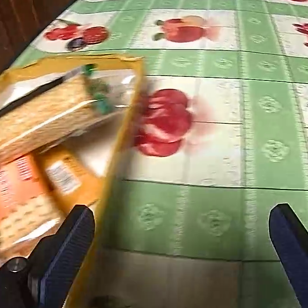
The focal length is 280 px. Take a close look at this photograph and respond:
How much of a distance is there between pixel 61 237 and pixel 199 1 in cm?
46.1

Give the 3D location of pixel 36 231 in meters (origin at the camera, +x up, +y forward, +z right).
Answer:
(-0.050, 0.160, -0.075)

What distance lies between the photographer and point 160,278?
0.559 ft

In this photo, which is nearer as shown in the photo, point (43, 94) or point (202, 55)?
point (43, 94)

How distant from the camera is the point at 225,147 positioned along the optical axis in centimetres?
22.9

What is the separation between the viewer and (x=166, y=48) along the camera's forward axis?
336 mm

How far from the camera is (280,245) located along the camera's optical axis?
0.315 ft

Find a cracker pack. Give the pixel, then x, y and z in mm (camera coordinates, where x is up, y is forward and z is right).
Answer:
[47, 113], at (27, 182, -75)

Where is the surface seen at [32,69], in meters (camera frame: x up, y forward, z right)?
(0.094, 0.288, -0.143)

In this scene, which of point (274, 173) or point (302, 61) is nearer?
point (274, 173)

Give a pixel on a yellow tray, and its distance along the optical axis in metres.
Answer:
(122,108), 0.222 metres

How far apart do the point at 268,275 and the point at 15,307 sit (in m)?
0.156

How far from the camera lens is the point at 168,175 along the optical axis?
22.0 centimetres

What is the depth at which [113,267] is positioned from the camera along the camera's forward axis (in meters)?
0.179

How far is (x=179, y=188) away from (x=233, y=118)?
0.089m

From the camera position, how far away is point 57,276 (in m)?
0.079

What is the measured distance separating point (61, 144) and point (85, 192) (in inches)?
2.01

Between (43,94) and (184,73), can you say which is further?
(184,73)

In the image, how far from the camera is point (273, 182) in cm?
20.3
